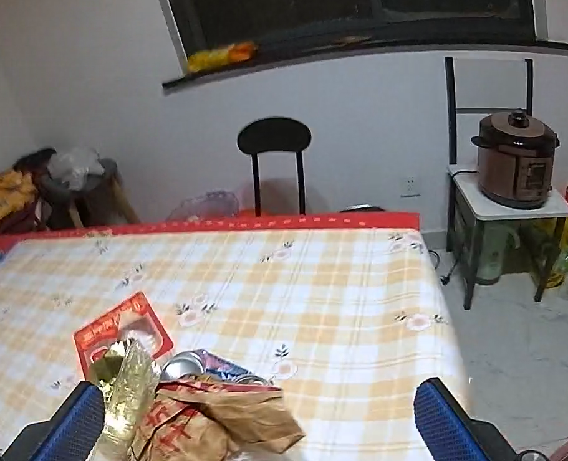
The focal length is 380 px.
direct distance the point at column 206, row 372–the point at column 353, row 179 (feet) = 4
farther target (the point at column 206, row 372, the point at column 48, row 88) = point at column 48, row 88
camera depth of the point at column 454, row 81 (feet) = 4
